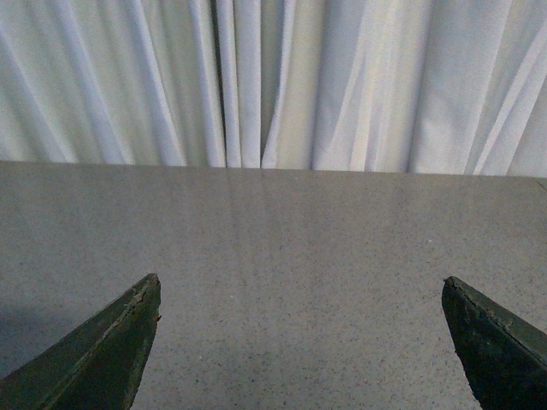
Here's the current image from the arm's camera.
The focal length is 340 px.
Of the pair the surface at (121, 166) and the pale curtain at pixel (282, 85), the one farther out is the surface at (121, 166).
The surface at (458, 254) appears at a camera distance of 448 millimeters.
The depth of the surface at (115, 99) exceeds that of the surface at (422, 375) by 365 millimeters.
The estimated depth of the surface at (138, 101) from the camera is 676 millimeters.
distance from the pale curtain at pixel (282, 85) to the surface at (138, 101) is roughly 301 millimeters
Looking through the camera, the surface at (32, 237) is about 512 millimeters away.
In this image, the depth of the surface at (408, 248) is roughly 461 millimeters.
